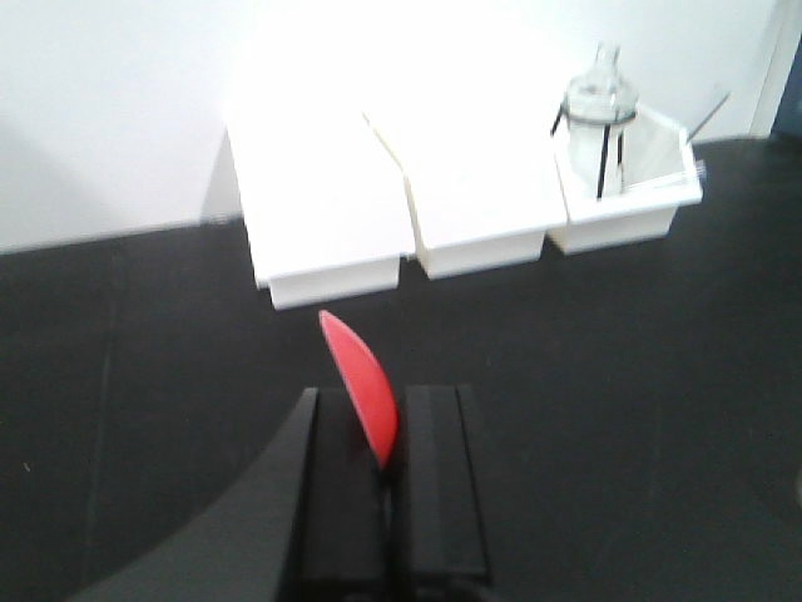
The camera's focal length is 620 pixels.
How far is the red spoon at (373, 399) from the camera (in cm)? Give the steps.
Actual span ≈ 2.4 cm
Endpoints: (340, 319), (393, 445)
Span in pixels = √((393 - 340)² + (445 - 319)²) = 137 px
Distance = focal length × actual span / span in pixels = 620 × 2.4 / 137 = 10.9 cm
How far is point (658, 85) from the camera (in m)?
0.841
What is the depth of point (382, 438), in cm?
10.2
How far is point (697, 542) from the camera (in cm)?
39.0
